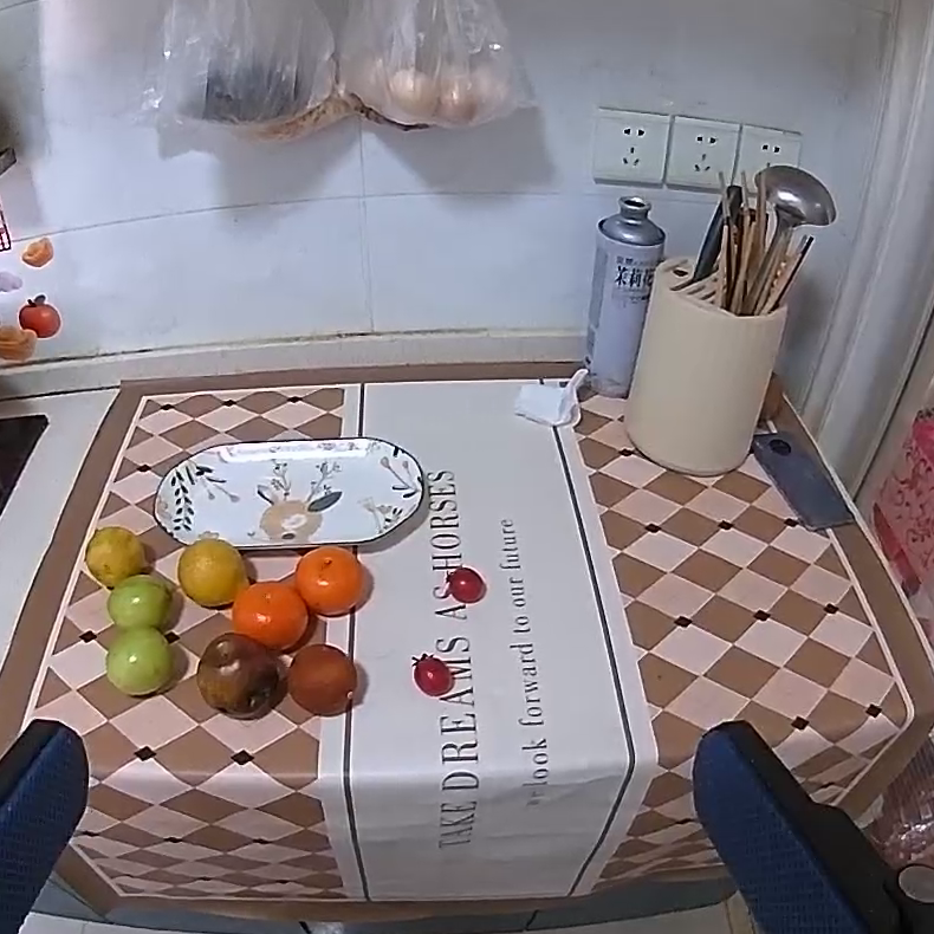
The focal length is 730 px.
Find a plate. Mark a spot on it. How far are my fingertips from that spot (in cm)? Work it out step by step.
Where the fingertips would meet: at (395, 719), depth ≈ 12.9 cm
Plate: at (260, 495), depth ≈ 76.8 cm
Forward = object depth − fingertip depth = 76.8 − 12.9 = 63.9 cm
Right of the fingertips ≈ -13.8 cm
Down from the fingertips ≈ -6.0 cm
Straight-line distance = √(forward² + right² + down²) = √(63.9² + (-13.8)² + (-6.0)²) = 65.6 cm
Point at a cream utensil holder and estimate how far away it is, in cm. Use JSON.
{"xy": [706, 362], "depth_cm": 67.7}
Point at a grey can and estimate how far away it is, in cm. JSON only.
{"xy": [628, 255], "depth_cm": 75.0}
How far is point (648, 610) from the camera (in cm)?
64.4
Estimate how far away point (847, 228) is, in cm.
73.1
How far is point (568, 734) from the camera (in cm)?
56.0
